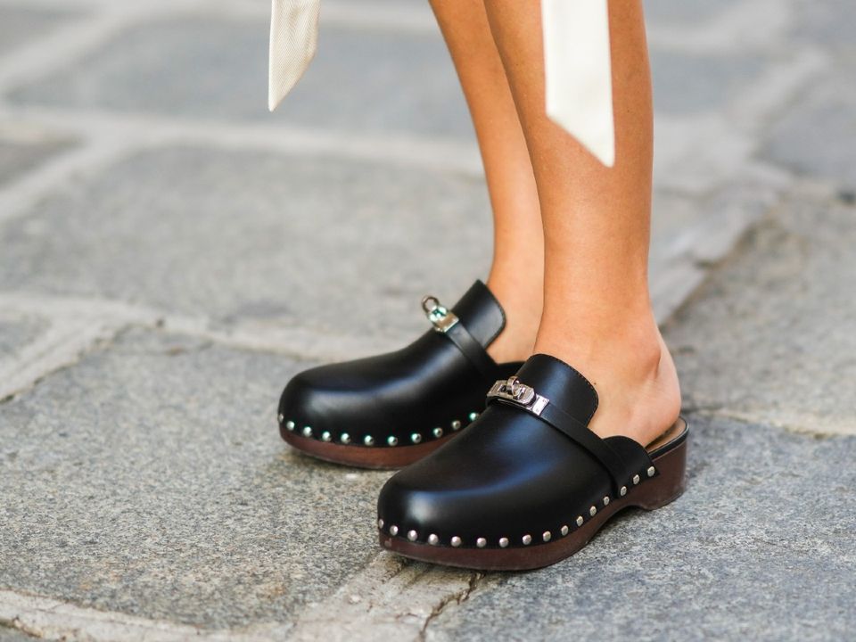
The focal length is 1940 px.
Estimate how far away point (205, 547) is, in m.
1.363
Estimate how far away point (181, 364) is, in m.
1.651
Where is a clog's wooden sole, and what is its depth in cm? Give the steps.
Location: (577, 537)
Endpoints: (387, 548), (684, 473)
Apparent span = √((684 − 387)² + (548 − 473)²) = 306 px
Actual span ≈ 21.3 cm
Depth = focal length × actual span ÷ apparent span = 1940 × 21.3 ÷ 306 = 135.0 cm
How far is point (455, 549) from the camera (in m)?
1.305
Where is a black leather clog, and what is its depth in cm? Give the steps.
Location: (528, 478)
Endpoints: (379, 528), (685, 425)
Apparent span = √((685 − 379)² + (528 − 425)²) = 323 px
Actual span ≈ 22.2 cm
Depth = focal length × actual span ÷ apparent span = 1940 × 22.2 ÷ 323 = 133.3 cm
